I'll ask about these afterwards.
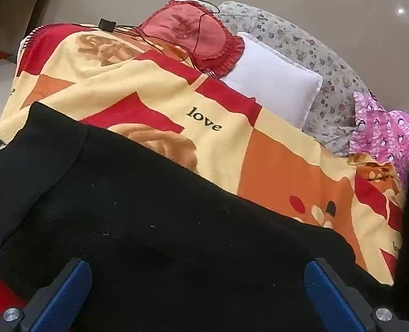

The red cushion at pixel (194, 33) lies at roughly 0.87 metres from the camera.
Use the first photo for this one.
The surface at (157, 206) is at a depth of 0.15 metres.
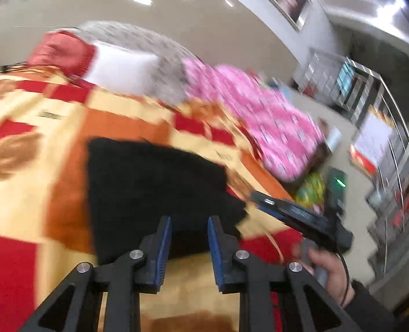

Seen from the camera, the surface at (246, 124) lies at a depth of 1.15 metres.
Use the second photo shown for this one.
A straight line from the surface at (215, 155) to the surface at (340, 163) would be 1.65 metres long.
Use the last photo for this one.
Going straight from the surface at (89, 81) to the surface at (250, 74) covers 1.55 metres.
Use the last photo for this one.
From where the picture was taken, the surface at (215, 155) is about 0.51 metres away.
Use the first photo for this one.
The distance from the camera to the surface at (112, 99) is 0.27 metres.
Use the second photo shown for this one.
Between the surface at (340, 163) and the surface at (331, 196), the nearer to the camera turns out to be the surface at (331, 196).
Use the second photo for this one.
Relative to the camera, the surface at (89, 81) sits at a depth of 0.67 metres.
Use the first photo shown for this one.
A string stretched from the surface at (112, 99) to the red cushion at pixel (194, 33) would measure 0.74 metres.
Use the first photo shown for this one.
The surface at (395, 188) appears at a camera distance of 0.74 metres.
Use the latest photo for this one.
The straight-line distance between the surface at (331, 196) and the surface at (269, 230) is 0.15 metres.
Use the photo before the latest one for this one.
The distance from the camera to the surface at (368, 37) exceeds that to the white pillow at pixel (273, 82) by 0.23 metres.
